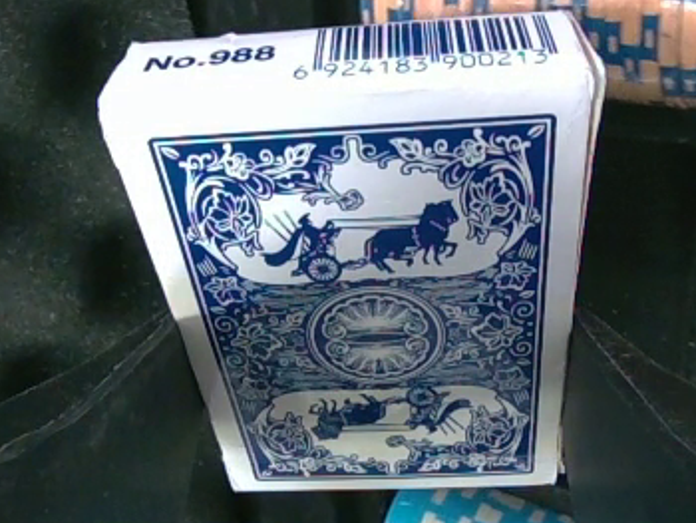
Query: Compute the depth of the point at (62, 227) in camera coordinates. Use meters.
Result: Estimated at 0.182 meters.
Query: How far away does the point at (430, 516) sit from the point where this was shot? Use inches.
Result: Roughly 8.3 inches.
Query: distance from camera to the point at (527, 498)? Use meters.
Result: The point at (527, 498) sits about 0.206 meters away.
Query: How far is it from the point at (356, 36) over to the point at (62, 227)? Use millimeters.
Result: Around 102 millimeters, point to point.
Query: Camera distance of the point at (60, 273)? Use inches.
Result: About 7.3 inches.
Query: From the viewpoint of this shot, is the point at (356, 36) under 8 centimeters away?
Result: no
